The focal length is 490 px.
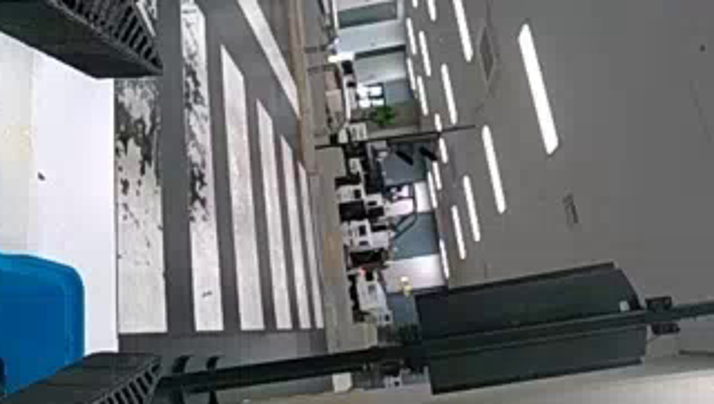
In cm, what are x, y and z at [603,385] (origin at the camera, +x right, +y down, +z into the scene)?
(109.4, 81.6, 216.2)

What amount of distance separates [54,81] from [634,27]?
3193 mm

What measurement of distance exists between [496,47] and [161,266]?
494.2 centimetres

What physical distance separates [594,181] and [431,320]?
272.3cm

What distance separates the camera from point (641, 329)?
1.524 meters

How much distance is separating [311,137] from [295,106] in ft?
1.617

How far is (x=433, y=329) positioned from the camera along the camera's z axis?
5.242 ft

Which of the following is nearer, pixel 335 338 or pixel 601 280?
pixel 601 280

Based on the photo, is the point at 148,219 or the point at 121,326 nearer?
the point at 121,326

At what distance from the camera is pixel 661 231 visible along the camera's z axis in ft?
9.584

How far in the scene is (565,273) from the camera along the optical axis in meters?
1.682

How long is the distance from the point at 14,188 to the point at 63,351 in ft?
0.596

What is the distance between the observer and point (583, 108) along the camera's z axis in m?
3.780

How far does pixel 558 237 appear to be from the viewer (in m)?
4.746

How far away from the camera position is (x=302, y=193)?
638.2 centimetres

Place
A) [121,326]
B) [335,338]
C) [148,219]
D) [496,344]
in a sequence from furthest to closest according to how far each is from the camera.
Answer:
[335,338] > [148,219] > [121,326] > [496,344]

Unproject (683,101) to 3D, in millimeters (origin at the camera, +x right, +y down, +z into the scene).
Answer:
(1677, -515, 2541)

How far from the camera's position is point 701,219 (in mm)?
2537

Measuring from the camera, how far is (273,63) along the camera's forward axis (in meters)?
5.789

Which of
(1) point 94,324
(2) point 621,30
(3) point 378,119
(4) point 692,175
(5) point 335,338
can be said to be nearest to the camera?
(1) point 94,324

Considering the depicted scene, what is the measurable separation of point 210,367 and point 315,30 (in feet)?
22.356

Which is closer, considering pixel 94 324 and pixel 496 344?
pixel 94 324

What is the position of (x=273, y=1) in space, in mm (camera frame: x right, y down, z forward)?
(-1140, -2725, 6580)
